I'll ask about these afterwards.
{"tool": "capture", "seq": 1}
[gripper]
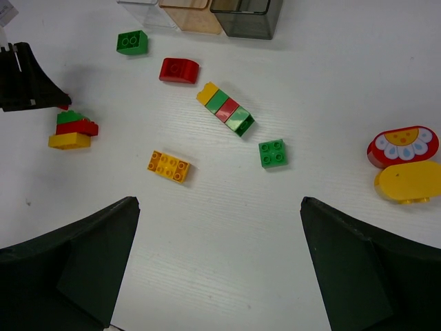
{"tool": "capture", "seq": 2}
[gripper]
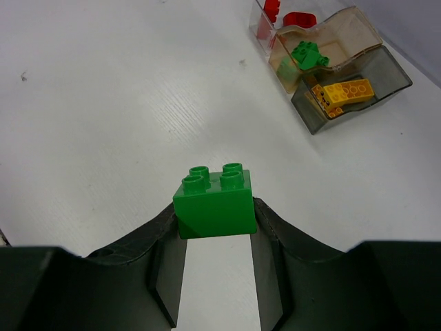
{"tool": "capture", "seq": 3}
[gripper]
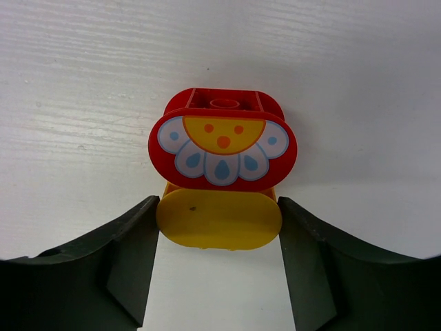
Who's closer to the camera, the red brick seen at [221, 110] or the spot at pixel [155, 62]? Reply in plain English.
The red brick seen at [221, 110] is the nearer one.

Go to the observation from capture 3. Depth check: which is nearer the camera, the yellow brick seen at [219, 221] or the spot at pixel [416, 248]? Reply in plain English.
I'd say the yellow brick seen at [219, 221].

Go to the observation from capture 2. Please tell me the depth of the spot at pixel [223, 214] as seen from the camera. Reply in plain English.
Approximately 0.123 meters.

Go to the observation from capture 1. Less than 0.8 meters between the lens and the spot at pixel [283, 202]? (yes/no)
Yes

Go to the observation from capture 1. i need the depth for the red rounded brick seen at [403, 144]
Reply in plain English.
About 0.288 meters from the camera.

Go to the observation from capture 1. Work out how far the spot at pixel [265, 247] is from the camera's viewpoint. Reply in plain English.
Roughly 0.351 meters from the viewpoint.

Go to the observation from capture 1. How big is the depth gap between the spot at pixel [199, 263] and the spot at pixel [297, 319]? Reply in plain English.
That's about 0.052 meters.

